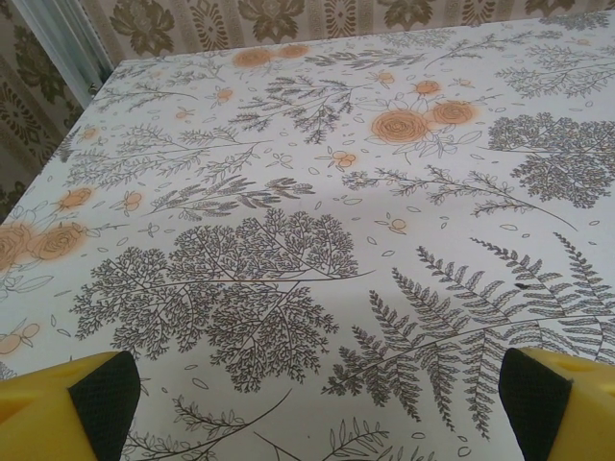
### What depth does the camera see the point at <460, 207> at?
a) 2.5 in b) 4.6 in c) 8.5 in
c

### How far would I have to move to get from the point at <302, 237> to the point at <309, 337> in a straight line?
a) 4.7 in b) 2.4 in c) 9.2 in d) 1.2 in
b

### Distance of the point at <368, 382> from the lens?
a) 10.3 in b) 6.3 in c) 3.9 in
b

### Distance of the point at <302, 237> from the lens?
a) 1.8 in b) 0.8 in c) 3.9 in d) 8.5 in
d

### Along the viewing direction, how far away is the point at <316, 394>?
a) 6.3 in b) 4.0 in c) 2.5 in d) 10.0 in
a

### What distance separates the point at <337, 354> from the camera?
a) 3.5 in b) 12.8 in c) 24.4 in d) 6.7 in
d

### I'd like the distance from the camera to the point at <155, 377>.
a) 6.8 in b) 3.3 in c) 1.6 in d) 0.8 in
a

### Can you tell if the point at <309, 337> is more than 5 in away from the camera?
a) Yes b) No
a

